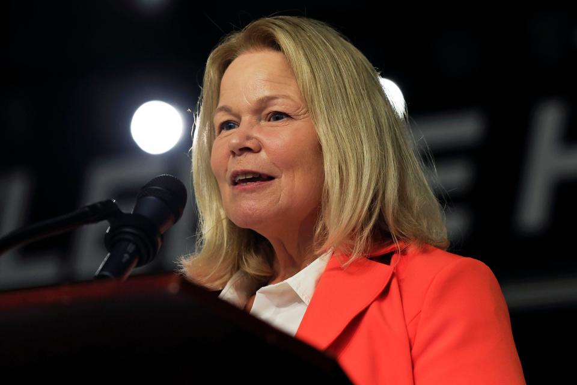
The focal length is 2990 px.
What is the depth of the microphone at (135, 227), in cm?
267.5
